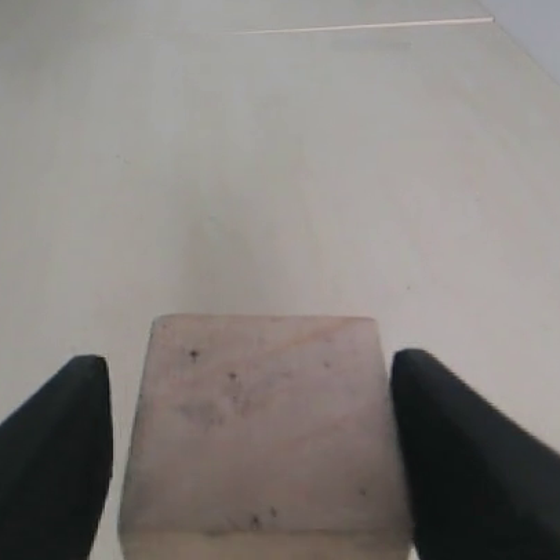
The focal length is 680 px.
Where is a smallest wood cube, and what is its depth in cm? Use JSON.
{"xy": [266, 468], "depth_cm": 9.6}
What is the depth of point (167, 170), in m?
0.57
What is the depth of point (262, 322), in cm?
11.7
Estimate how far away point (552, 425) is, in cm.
37.0
